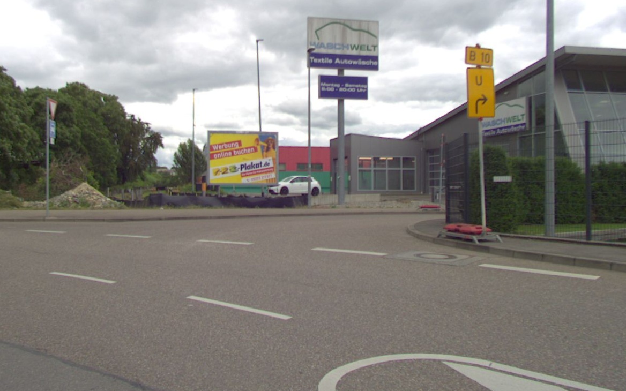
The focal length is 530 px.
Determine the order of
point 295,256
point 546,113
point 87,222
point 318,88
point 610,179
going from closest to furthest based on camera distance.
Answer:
point 295,256
point 546,113
point 610,179
point 87,222
point 318,88

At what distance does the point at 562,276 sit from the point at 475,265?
3.81 feet

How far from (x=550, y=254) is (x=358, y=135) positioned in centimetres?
4203

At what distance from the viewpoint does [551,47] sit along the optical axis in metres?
11.0

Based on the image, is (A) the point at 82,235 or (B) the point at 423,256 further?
(A) the point at 82,235

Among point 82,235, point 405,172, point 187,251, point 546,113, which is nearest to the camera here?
point 187,251

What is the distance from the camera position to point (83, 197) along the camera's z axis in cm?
2646

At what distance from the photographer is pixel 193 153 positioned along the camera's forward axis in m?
62.5

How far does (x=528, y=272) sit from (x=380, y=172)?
50.5 m

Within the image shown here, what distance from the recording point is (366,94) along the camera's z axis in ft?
95.7

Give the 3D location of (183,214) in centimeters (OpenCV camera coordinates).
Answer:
(-538, 76, 2166)

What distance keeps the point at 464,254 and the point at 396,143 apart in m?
42.5

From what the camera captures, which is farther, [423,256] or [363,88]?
[363,88]

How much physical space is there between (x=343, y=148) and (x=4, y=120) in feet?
143

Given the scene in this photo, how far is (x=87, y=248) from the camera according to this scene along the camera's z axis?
10659 mm

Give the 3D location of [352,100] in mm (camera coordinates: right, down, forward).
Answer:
(2071, -4984, 28974)

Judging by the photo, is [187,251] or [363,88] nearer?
[187,251]

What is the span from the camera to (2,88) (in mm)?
54765

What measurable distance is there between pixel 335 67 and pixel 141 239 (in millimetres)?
18733

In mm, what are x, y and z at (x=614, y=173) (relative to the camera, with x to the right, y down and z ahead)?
(8745, -649, 16845)

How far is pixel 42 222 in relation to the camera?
17.7 m

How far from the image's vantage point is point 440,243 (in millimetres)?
10870

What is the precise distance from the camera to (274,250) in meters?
9.99
